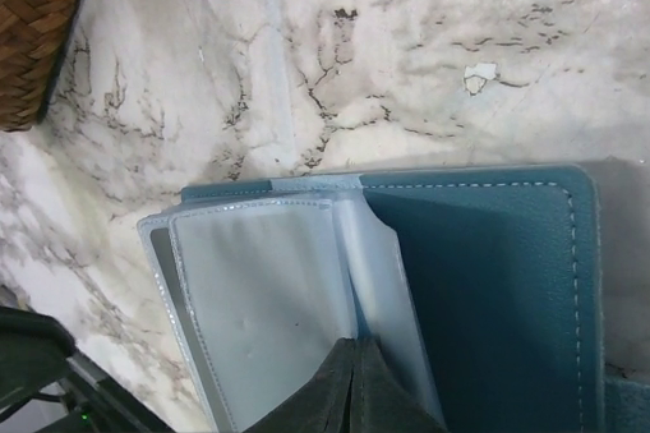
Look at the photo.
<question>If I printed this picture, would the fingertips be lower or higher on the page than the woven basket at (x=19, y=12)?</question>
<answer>lower</answer>
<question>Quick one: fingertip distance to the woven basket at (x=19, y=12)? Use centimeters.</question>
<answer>17.6 centimeters</answer>
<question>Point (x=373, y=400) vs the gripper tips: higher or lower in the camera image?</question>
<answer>lower</answer>
